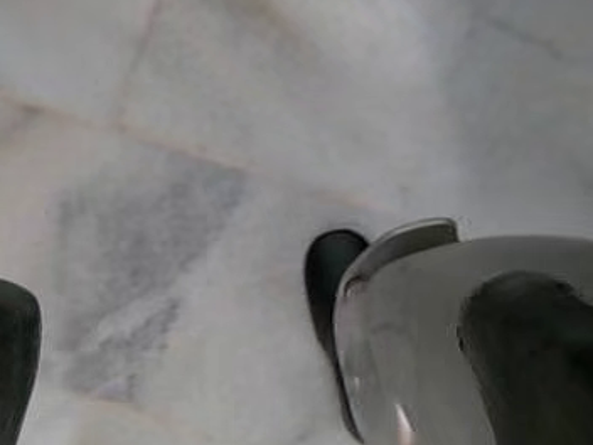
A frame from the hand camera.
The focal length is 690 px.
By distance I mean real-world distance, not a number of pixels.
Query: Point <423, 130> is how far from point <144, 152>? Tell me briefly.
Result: distance from point <144, 152> to point <423, 130> is roughly 24.6 cm
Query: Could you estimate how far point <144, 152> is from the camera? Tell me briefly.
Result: The camera sees point <144, 152> at a depth of 61.0 cm.
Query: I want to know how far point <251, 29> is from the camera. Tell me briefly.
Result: Point <251, 29> appears at a camera distance of 61.5 cm.
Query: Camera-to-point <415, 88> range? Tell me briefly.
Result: Point <415, 88> sits 61.8 cm from the camera.
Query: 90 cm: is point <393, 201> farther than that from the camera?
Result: nope
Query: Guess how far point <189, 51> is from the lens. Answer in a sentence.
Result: From the look of it, point <189, 51> is 61.3 cm from the camera.
